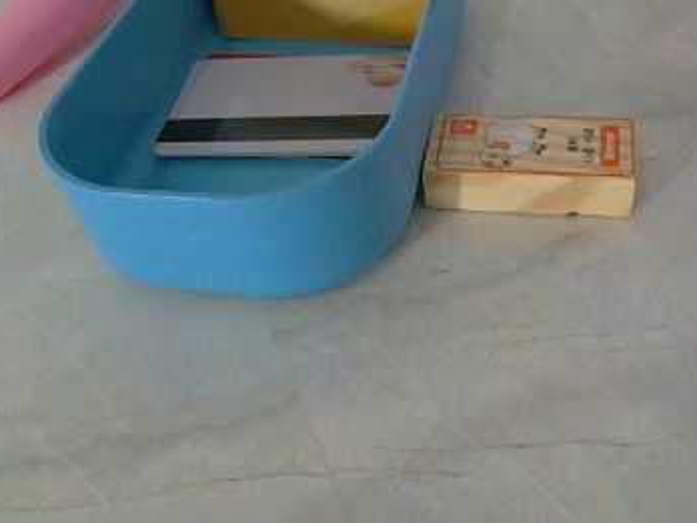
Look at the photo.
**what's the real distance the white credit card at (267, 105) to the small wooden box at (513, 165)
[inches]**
3.7

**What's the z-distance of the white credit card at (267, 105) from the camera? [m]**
0.274

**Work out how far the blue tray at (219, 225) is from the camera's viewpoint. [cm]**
19.4

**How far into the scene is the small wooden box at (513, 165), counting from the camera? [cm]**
22.8

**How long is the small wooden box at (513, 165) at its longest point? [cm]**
5.9

